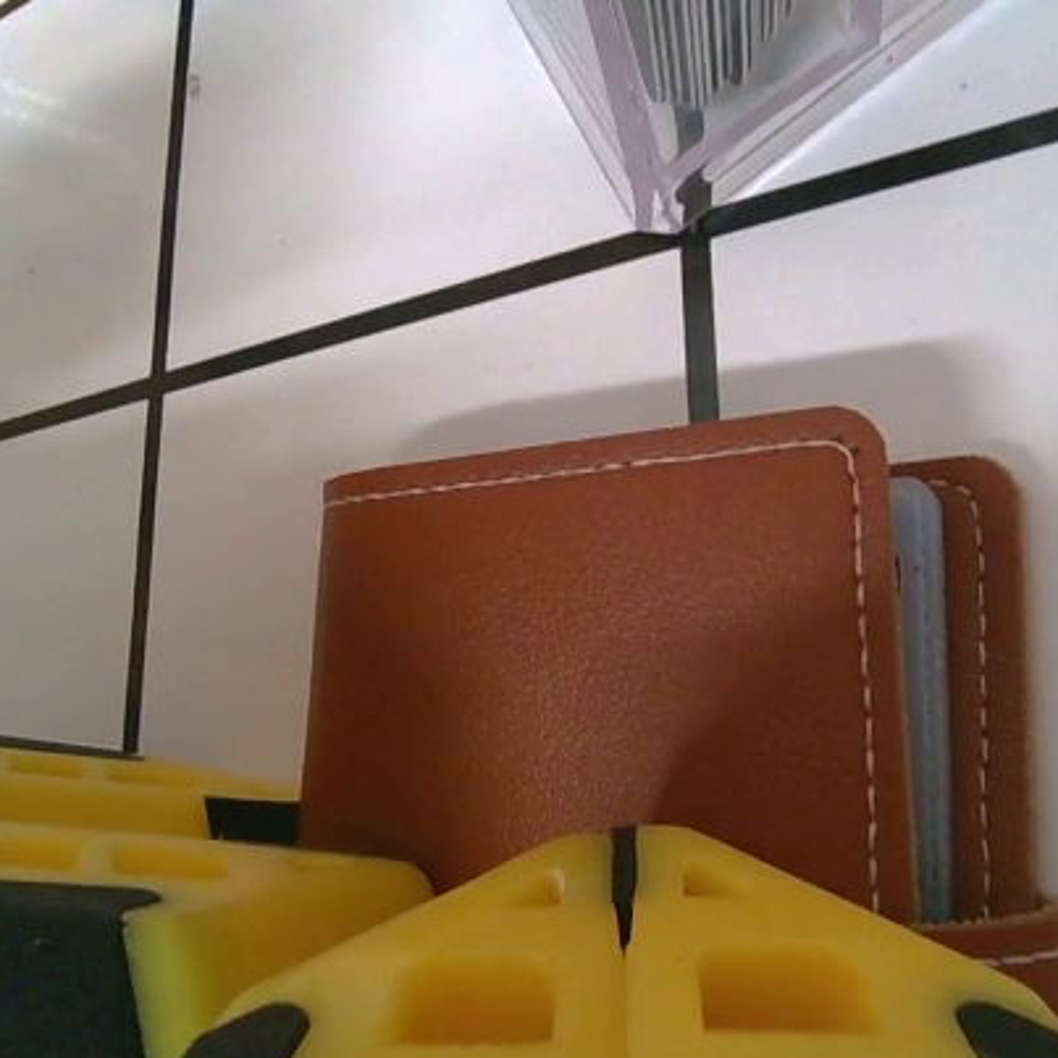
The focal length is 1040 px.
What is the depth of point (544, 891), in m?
0.08
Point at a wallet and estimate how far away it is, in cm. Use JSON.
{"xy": [626, 628], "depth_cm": 10.2}
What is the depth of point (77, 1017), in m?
0.07
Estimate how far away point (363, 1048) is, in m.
0.06
